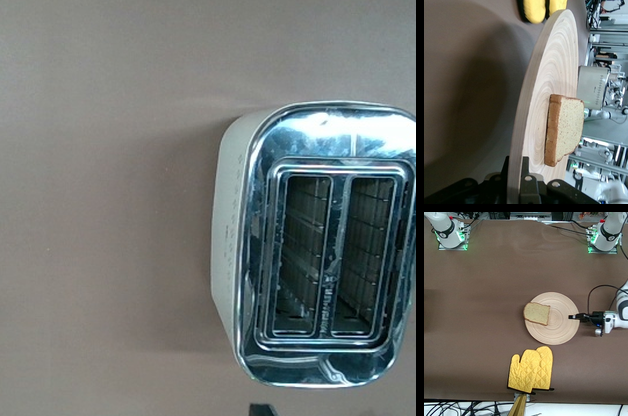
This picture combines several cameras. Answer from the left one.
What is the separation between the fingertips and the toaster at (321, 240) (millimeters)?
Around 280 millimeters
